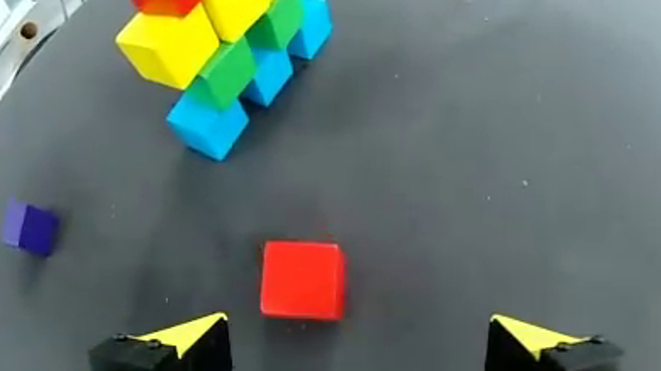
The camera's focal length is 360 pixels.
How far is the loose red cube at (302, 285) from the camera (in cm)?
14.8
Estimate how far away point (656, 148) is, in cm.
18.2
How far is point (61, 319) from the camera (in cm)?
16.3
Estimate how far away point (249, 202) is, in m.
0.19
